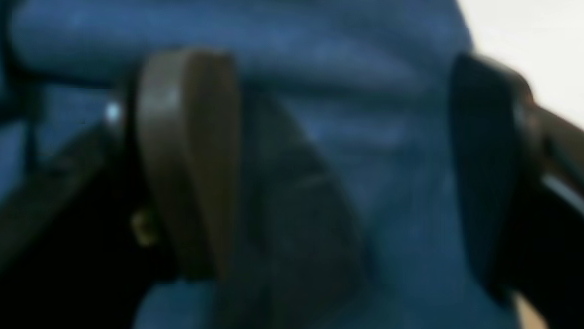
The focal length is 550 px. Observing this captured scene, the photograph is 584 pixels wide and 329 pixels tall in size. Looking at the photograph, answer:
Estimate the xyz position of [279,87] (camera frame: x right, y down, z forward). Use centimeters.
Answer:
(-0.2, -1.6, 11.3)

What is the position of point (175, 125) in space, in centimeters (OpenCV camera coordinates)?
(-1.7, -0.6, 8.3)

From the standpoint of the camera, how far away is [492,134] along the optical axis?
3.56 inches

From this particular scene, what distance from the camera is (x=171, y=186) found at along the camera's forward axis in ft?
0.28

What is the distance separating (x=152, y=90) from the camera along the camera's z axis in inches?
3.30

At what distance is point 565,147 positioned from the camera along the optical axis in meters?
0.08

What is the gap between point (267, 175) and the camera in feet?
0.37

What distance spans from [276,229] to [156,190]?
0.03m

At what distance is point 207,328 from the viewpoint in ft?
0.36

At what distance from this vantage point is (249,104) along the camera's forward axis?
0.374 ft

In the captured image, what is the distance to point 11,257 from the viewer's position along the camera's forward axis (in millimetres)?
66

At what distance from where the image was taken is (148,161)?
0.277 ft

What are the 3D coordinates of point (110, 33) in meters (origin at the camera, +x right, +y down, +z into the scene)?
(-0.038, -0.028, 0.119)

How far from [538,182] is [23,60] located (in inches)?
4.17
